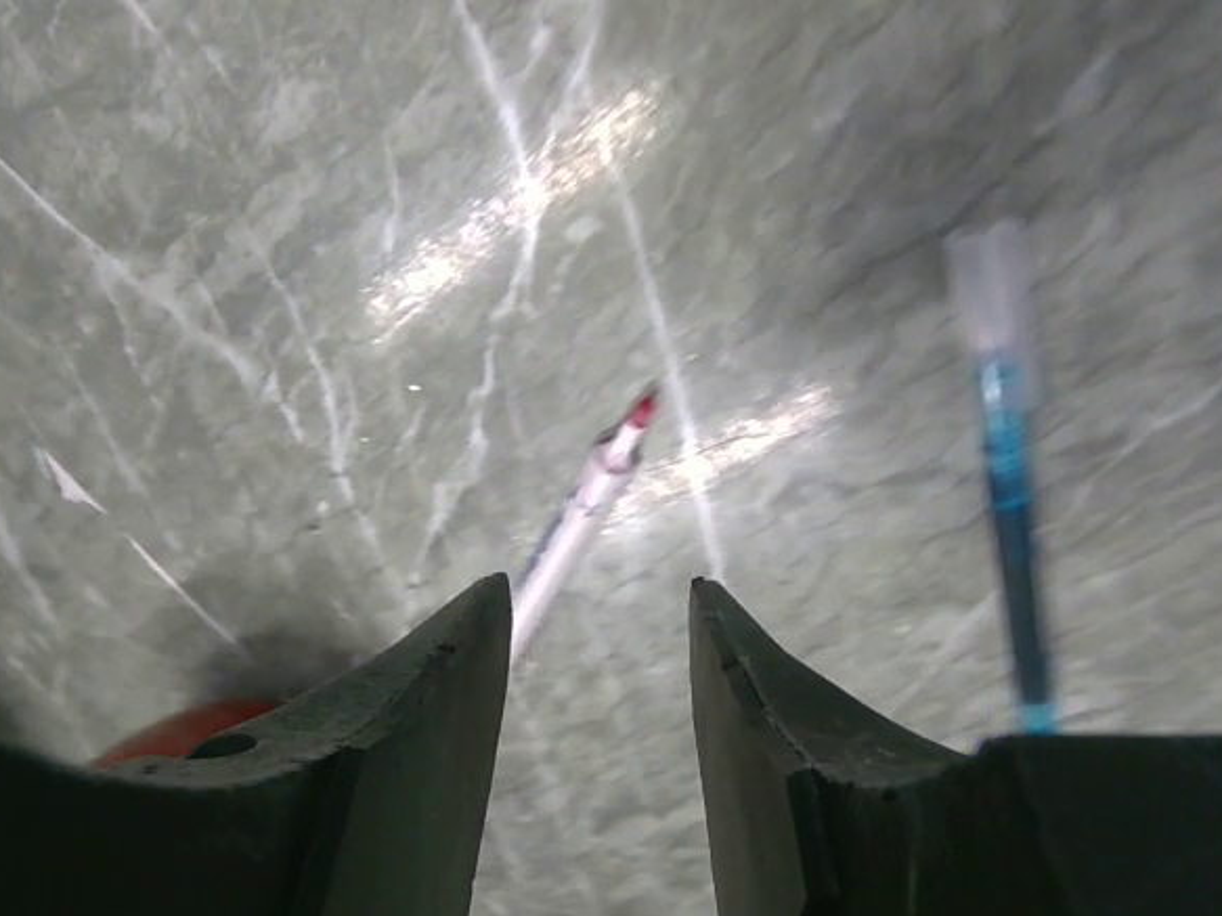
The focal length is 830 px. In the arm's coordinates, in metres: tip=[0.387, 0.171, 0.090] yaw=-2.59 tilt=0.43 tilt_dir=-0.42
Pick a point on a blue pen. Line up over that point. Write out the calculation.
Blue pen: pixel (1011, 472)
Where the gripper would land: (681, 428)
Gap right in the picture ≈ 0.081 m
Gap up in the picture ≈ -0.003 m
Picture right, in the arm's axes = (cos(yaw), sin(yaw)) = (cos(-2.59), sin(-2.59)) = (-0.852, -0.524)
Picture up, in the arm's axes = (-sin(yaw), cos(yaw)) = (0.524, -0.852)
Move = gap right × picture right + gap up × picture up = 0.081 × (-0.852, -0.524) + (-0.003) × (0.524, -0.852) = (-0.071, -0.040) m
Target = tip + move = (0.387, 0.171) + (-0.071, -0.040) = (0.316, 0.131) m
Distance to move = √((-0.071)² + (-0.040)²) = 0.081 m
Lined up before the move (within 0.02 m)? 0.081 ≥ 0.02, so no
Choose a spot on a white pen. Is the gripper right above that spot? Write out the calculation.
White pen: pixel (579, 504)
Where the gripper would land: (681, 428)
Gap right in the picture ≈ -0.028 m
Gap up in the picture ≈ -0.026 m
Picture right, in the arm's axes = (cos(yaw), sin(yaw)) = (cos(-2.59), sin(-2.59)) = (-0.852, -0.524)
Picture up, in the arm's axes = (-sin(yaw), cos(yaw)) = (0.524, -0.852)
Move = gap right × picture right + gap up × picture up = -0.028 × (-0.852, -0.524) + (-0.026) × (0.524, -0.852) = (0.010, 0.037) m
Target = tip + move = (0.387, 0.171) + (0.010, 0.037) = (0.397, 0.208) m
Distance to move = √(0.010² + 0.037²) = 0.038 m
Lined up (within 0.02 m)? 0.038 ≥ 0.02, so no
